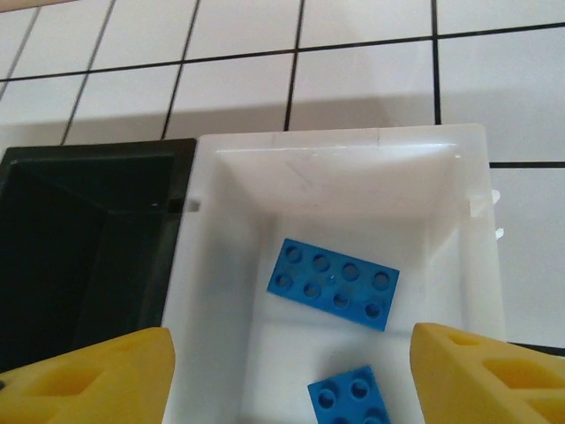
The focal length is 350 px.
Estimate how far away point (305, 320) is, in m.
0.198
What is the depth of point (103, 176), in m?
0.194
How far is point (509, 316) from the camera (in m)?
0.176
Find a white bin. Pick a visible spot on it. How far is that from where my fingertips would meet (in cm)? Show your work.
Where the fingertips would meet: at (289, 344), depth ≈ 9.3 cm
White bin: at (459, 265), depth ≈ 12.5 cm
Ahead = object depth - fingertip depth = 12.5 - 9.3 = 3.2 cm
Right of the fingertips ≈ 6.2 cm
Down from the fingertips ≈ -1.6 cm
Distance = √(ahead² + right² + down²) = √(3.2² + 6.2² + (-1.6)²) = 7.2 cm
